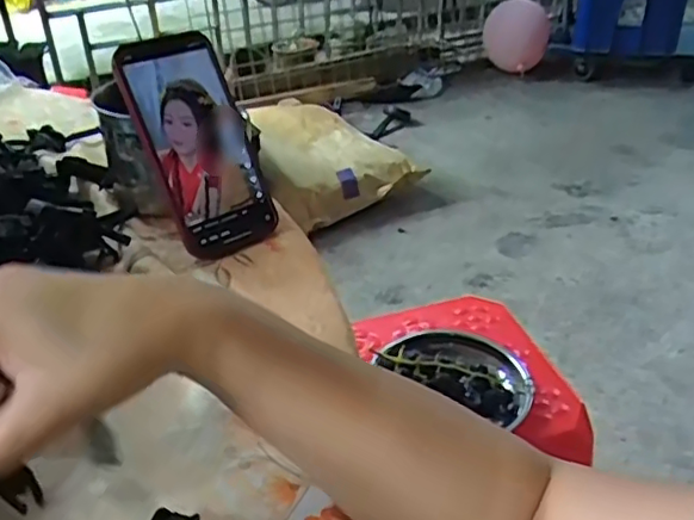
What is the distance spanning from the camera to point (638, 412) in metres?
1.445

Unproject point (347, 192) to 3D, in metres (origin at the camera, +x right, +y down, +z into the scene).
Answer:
(0.002, -0.203, 2.062)

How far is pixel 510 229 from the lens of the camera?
82.78 inches

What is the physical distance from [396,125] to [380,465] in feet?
8.331

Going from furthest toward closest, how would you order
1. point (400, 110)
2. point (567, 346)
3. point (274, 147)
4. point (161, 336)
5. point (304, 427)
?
point (400, 110)
point (274, 147)
point (567, 346)
point (304, 427)
point (161, 336)

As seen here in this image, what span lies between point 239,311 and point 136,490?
12.4cm

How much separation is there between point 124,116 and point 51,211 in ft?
0.295

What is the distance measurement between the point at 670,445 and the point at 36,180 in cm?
131.1

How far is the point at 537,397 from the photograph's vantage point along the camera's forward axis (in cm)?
81.5

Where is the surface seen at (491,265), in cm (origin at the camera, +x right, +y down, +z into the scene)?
(40.7, 1.5, 192.0)

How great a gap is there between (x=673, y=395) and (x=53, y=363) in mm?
1493

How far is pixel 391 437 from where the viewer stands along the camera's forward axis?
298 mm

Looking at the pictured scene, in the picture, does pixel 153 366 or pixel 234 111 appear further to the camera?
pixel 234 111

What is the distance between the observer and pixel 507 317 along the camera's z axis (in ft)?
3.134

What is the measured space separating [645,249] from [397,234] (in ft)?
2.393

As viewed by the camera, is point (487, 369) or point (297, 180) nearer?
point (487, 369)

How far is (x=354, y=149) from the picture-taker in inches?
84.01

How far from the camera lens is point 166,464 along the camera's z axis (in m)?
0.351

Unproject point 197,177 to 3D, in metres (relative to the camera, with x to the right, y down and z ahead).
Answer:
(-0.109, -0.060, 0.498)

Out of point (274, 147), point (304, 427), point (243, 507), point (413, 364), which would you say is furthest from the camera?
point (274, 147)

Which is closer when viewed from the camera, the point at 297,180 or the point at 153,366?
the point at 153,366

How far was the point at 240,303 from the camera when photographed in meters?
0.286

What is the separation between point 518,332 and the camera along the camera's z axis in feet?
3.063
